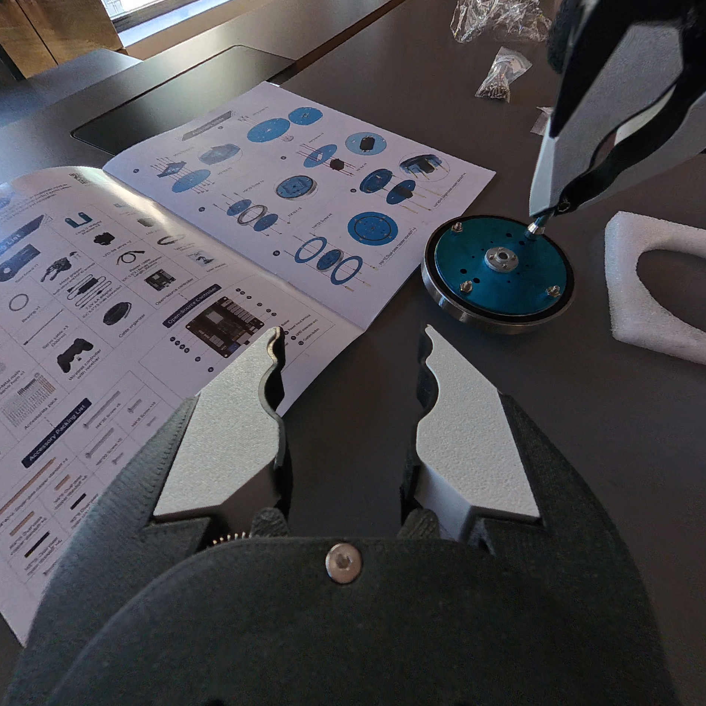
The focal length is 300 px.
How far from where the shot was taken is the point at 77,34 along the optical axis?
1.881m

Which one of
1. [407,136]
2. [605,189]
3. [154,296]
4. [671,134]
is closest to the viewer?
[671,134]

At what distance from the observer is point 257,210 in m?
0.243

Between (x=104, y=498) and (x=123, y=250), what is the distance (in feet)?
0.644

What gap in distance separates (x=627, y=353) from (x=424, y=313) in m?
0.129

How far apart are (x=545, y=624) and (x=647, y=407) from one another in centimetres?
19.2

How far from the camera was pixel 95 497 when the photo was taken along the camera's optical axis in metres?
0.142

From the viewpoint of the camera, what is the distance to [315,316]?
0.192 metres

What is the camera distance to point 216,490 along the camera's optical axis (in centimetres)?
6.5

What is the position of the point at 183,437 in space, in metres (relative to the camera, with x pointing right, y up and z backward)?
(-0.044, -0.022, -0.078)

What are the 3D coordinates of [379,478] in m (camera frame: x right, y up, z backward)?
(0.013, -0.064, -0.153)

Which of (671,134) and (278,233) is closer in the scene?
(671,134)

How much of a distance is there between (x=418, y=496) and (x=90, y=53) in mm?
2187

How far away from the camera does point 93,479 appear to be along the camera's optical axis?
0.474 ft

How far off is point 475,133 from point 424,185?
10.7 cm

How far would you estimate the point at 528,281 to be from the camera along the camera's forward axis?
0.600ft

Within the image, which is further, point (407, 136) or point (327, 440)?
point (407, 136)

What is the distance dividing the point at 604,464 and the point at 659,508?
1.11 inches

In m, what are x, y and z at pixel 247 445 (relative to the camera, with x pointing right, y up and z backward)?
(-0.027, -0.023, -0.075)

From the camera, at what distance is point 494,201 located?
0.257m

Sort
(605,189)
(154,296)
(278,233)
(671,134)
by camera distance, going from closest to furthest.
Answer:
(671,134) < (605,189) < (154,296) < (278,233)

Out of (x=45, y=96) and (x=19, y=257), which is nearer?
(x=19, y=257)

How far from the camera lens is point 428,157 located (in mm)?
286
